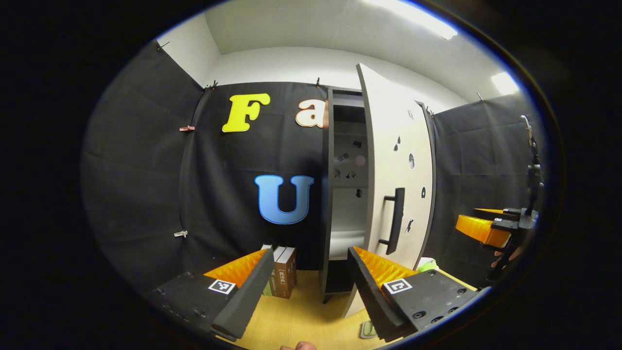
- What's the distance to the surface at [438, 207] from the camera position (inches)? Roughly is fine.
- 32 inches.
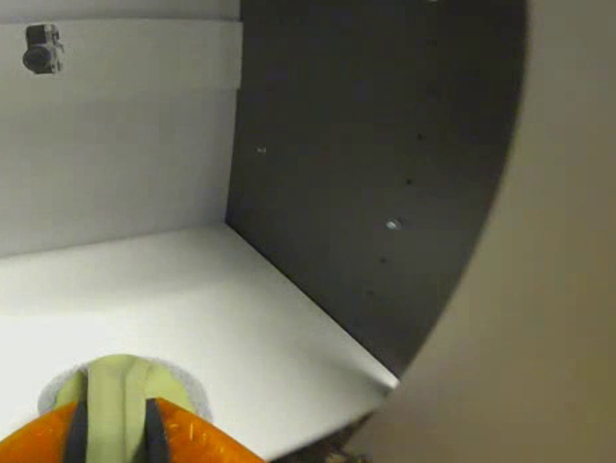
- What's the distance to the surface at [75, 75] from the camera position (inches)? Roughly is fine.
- 12 inches.
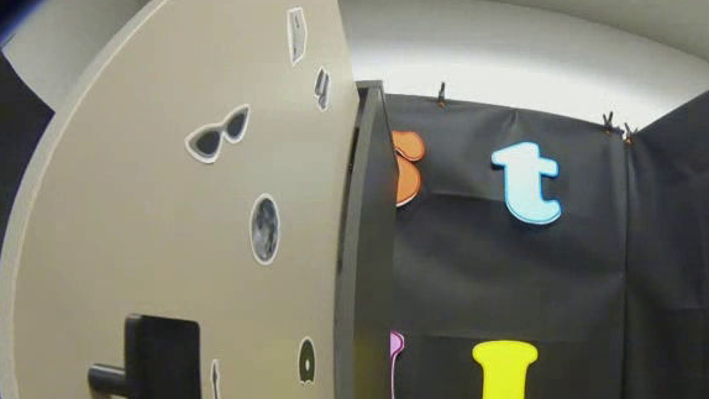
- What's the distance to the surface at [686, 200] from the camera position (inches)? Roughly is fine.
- 28 inches.
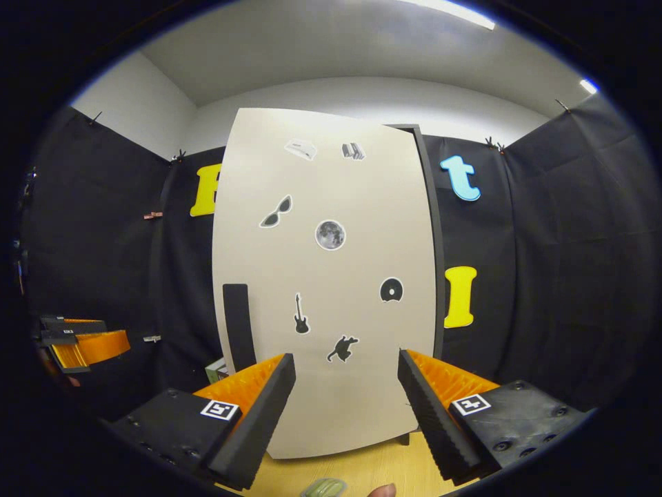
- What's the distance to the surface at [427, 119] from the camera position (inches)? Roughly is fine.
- 39 inches.
